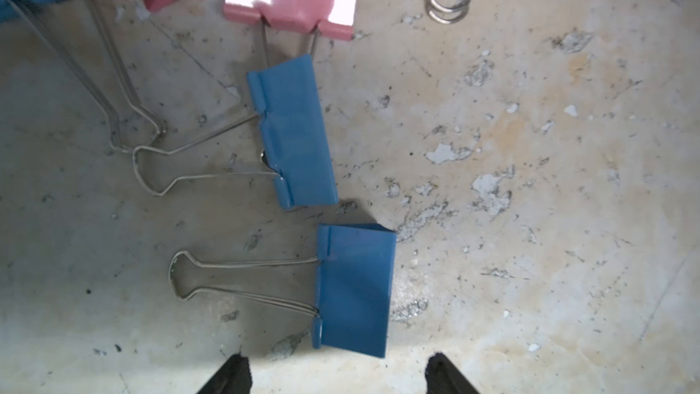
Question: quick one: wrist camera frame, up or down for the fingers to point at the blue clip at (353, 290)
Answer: up

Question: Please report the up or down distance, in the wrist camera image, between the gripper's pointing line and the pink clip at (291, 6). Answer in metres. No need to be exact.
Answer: 0.11 up

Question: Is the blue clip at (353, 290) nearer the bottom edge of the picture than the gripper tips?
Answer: No

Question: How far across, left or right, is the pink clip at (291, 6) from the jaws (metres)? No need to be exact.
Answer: 0.02 left

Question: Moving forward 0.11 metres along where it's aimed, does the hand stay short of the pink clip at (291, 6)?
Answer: No

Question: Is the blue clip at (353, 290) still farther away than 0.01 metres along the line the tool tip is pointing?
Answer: Yes

